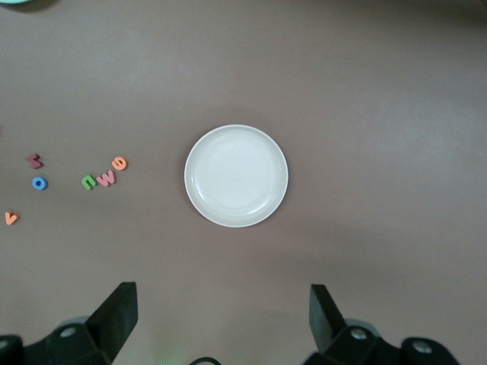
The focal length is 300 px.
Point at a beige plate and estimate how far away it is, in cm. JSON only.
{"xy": [237, 175], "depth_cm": 58.3}
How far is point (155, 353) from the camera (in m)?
0.66
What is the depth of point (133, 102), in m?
0.56
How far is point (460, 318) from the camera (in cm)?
64.8
